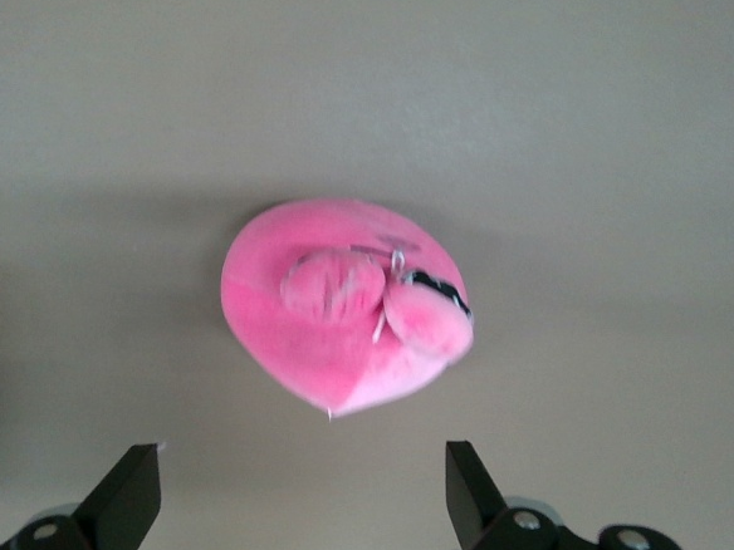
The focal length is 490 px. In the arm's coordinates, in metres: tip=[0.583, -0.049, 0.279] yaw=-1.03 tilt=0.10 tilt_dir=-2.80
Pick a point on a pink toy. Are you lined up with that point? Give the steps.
Pink toy: pixel (345, 298)
Going straight down, the gripper lands at: (318, 327)
Gap right in the image ≈ 0.016 m
Gap up in the image ≈ 0.024 m
Image right, in the arm's axes = (cos(yaw), sin(yaw)) = (cos(-1.03), sin(-1.03)) = (0.515, -0.857)
Image up, in the arm's axes = (-sin(yaw), cos(yaw)) = (0.857, 0.515)
Move = gap right × image right + gap up × image up = 0.016 × (0.515, -0.857) + 0.024 × (0.857, 0.515) = (0.029, -0.001) m
New position = tip + move = (0.583, -0.049) + (0.029, -0.001) = (0.612, -0.050) m
Distance to move = √(0.029² + (-0.001)²) = 0.029 m
Lined up (within 0.02 m)? 0.029 ≥ 0.02, so no
